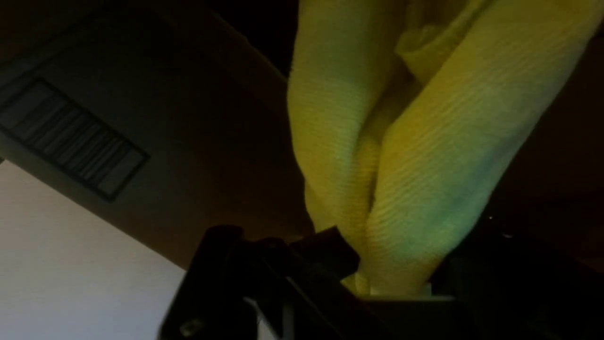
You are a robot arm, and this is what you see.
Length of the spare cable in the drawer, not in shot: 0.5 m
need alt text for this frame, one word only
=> Fabric
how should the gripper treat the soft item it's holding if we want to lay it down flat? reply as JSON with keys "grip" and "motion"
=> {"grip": "keep hold of the fabric until it touches the surface, then open slowly", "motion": "lower gently and drag slightly to spread out the folds"}
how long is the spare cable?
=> 0.5 m
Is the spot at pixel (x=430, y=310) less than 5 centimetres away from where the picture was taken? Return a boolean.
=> false
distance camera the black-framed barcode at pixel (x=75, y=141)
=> approximately 21.3 centimetres
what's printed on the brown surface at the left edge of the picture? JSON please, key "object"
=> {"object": "barcode"}
